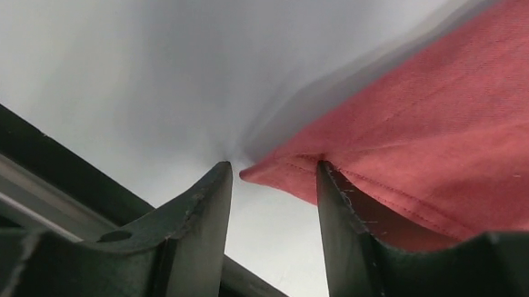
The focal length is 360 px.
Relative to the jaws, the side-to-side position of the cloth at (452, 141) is 74 millimetres right.
